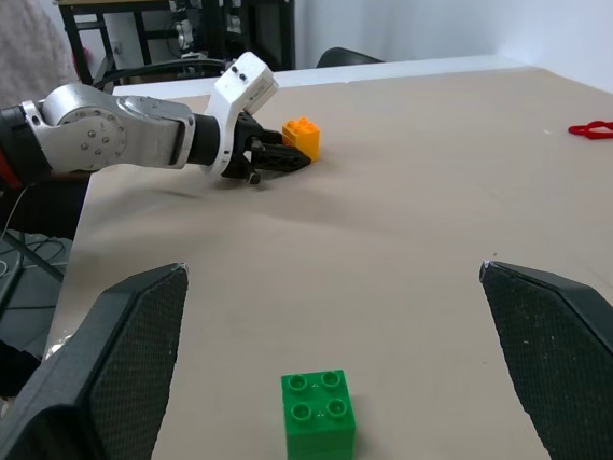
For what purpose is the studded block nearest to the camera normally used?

It is normally used as a toy building block that interlocks with others to make structures.

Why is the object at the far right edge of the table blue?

It is red, not blue.

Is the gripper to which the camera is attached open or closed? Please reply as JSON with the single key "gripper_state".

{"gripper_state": "open"}

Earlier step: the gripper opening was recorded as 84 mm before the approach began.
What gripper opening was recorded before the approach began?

The recorded gripper opening was 84 mm.

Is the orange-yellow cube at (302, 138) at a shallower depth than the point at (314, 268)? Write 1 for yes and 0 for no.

0

